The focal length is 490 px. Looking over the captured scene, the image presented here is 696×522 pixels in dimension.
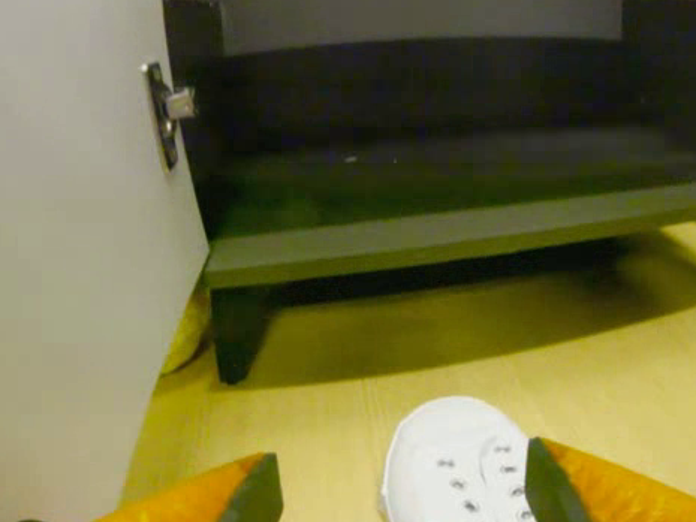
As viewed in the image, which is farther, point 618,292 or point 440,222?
point 618,292

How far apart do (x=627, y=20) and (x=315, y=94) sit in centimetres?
41.5

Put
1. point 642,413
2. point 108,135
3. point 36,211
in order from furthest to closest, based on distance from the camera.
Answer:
point 642,413 > point 108,135 > point 36,211

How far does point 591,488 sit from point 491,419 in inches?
5.70

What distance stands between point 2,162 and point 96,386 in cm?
10.0

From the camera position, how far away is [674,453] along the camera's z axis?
0.754 ft

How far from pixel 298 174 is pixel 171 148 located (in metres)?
0.184

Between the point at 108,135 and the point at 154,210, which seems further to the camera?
the point at 154,210

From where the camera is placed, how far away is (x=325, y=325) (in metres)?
0.401

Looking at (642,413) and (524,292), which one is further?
(524,292)

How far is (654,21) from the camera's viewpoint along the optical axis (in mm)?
407

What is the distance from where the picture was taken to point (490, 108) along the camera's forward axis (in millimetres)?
523

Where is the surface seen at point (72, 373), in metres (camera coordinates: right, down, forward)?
(-0.100, 0.048, 0.149)

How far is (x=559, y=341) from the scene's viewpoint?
0.343 metres

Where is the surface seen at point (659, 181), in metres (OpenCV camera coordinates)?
(0.254, -0.070, 0.328)

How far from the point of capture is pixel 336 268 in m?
0.288

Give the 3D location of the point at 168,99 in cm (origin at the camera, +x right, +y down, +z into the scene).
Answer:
(-9.9, -9.6, 23.3)

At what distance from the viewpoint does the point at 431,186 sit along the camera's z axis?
36.4cm

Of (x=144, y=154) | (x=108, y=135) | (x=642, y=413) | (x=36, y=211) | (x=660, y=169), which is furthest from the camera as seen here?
(x=660, y=169)

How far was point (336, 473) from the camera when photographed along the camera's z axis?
0.272 m

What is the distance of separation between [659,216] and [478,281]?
0.183 metres

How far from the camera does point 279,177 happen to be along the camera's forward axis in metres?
0.421

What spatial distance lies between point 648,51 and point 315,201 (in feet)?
1.482
